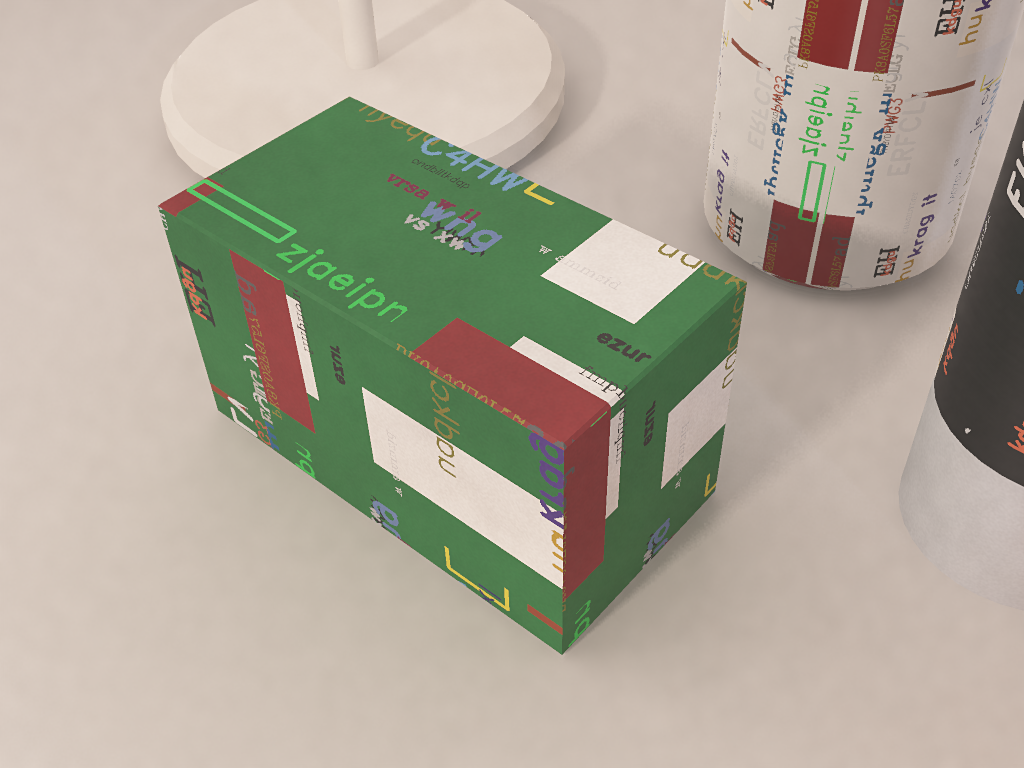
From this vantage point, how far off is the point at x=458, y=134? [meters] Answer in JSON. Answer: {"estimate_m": 0.39}
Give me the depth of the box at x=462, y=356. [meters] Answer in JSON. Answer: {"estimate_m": 0.23}
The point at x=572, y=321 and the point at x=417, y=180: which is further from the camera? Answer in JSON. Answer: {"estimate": "point at x=417, y=180"}
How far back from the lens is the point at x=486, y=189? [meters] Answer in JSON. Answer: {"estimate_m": 0.28}
